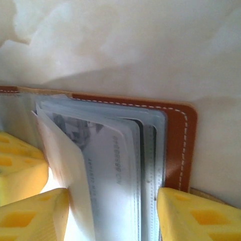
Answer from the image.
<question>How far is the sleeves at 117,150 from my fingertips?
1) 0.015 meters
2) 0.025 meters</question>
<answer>2</answer>
